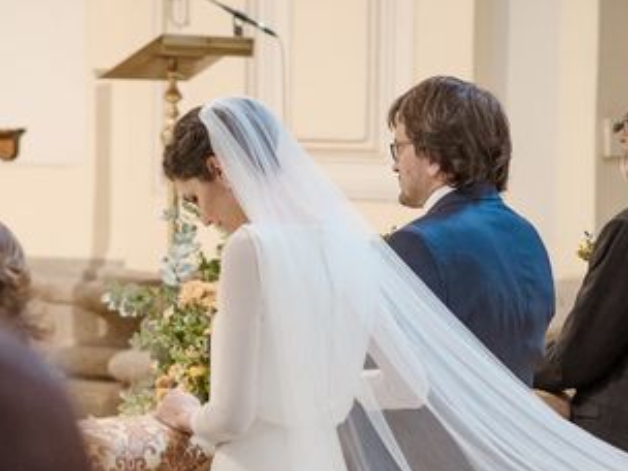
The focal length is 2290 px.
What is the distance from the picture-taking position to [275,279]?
153 inches

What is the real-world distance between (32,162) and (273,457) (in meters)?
6.43

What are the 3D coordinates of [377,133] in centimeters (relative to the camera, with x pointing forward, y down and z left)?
(929, -41, -25)

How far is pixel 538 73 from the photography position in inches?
359

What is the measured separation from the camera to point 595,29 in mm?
8978

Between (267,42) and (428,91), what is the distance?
5.35m

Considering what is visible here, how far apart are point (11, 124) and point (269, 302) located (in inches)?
257

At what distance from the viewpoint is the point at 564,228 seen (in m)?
9.00

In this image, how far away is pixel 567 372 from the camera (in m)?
4.69

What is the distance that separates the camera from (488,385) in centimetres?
401

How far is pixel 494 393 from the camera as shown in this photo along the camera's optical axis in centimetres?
401

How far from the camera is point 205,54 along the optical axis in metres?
8.52

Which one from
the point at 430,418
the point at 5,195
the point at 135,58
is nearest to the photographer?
the point at 430,418

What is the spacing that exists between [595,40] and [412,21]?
0.76m

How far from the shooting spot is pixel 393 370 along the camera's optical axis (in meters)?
3.97

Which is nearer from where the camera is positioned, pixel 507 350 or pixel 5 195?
pixel 507 350

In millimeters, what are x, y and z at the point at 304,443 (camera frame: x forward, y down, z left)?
(3944, 358, 16)

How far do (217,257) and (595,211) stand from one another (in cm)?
400

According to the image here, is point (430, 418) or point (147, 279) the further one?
point (147, 279)

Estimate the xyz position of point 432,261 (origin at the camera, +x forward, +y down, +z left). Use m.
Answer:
(4.16, 0.05, -0.22)

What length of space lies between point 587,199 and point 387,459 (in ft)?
16.7

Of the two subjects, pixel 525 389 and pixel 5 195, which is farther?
pixel 5 195

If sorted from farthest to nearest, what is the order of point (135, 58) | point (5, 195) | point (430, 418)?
1. point (5, 195)
2. point (135, 58)
3. point (430, 418)
